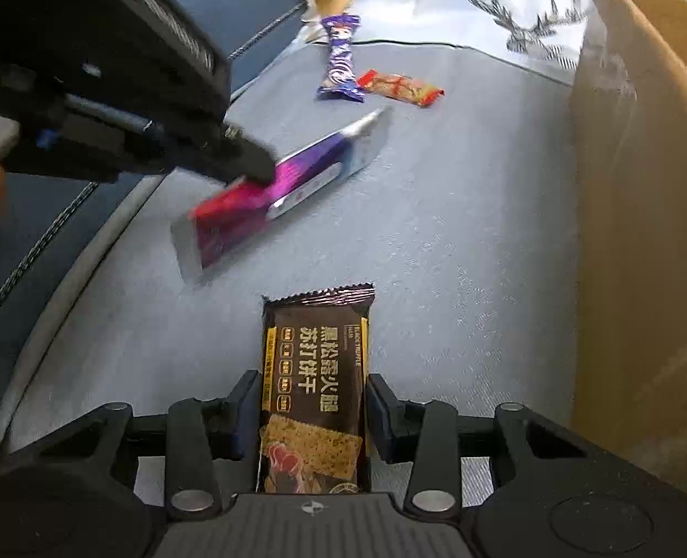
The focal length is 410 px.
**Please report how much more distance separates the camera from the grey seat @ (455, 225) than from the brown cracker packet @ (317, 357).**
roughly 8.5cm

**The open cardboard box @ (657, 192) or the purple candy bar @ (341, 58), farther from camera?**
the purple candy bar

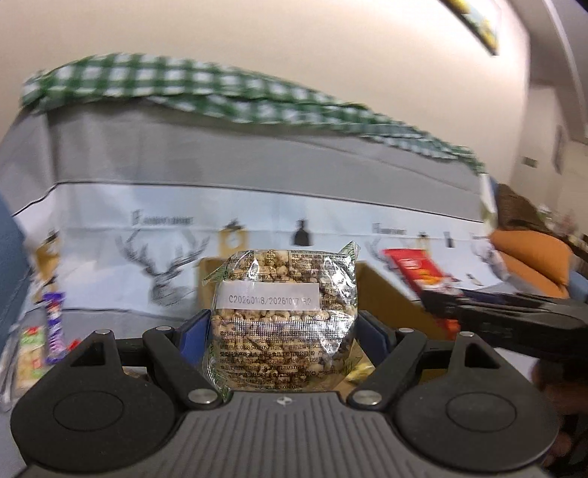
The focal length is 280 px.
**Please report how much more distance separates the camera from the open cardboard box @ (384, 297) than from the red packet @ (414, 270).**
roughly 18.6cm

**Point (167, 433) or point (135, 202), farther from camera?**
point (135, 202)

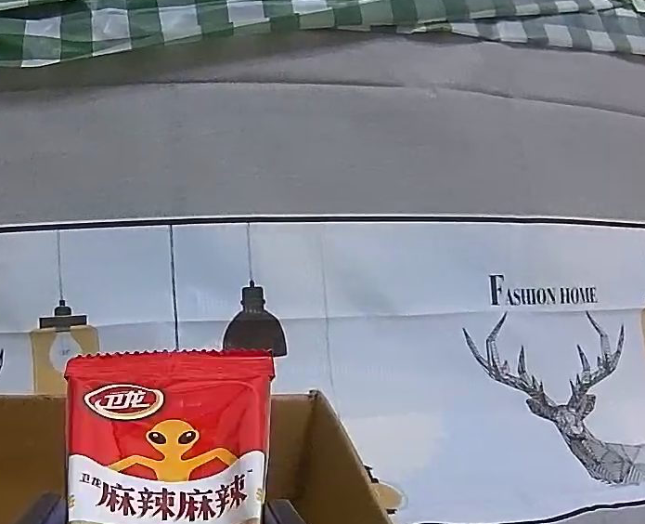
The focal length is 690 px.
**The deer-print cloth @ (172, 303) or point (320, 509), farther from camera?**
the deer-print cloth @ (172, 303)

